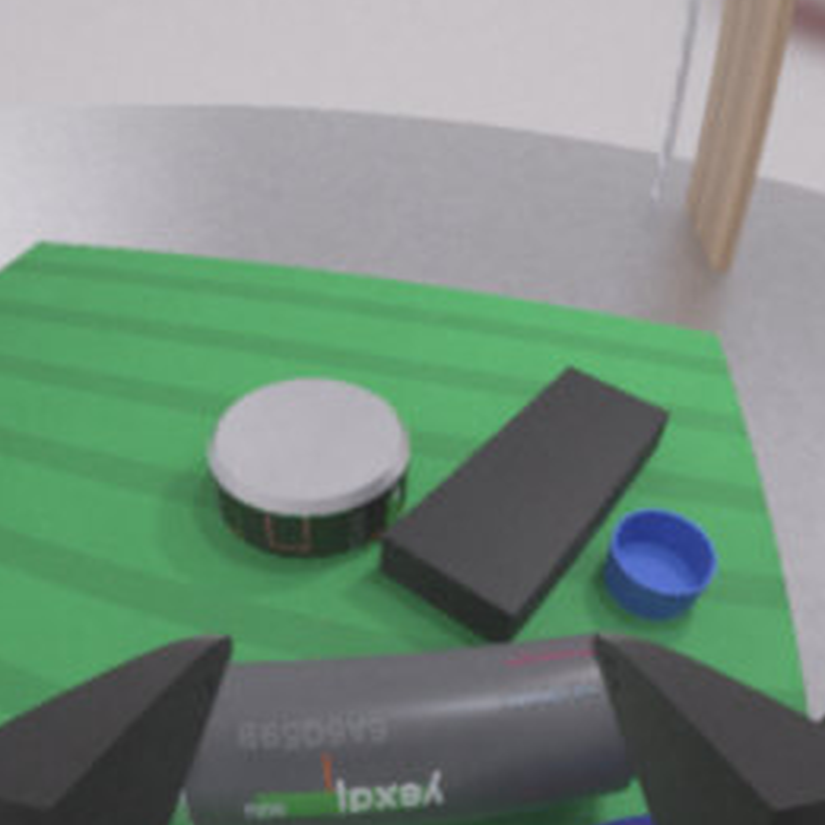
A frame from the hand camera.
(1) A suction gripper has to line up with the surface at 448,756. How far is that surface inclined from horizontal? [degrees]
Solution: 36
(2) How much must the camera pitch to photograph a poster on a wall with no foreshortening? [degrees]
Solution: 38
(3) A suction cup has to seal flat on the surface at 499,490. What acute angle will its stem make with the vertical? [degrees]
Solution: 0
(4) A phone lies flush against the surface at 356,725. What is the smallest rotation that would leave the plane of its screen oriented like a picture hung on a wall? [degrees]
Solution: 77
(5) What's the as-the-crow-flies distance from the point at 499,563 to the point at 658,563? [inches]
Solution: 3
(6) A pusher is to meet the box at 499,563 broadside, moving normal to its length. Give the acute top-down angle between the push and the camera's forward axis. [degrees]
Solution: 52
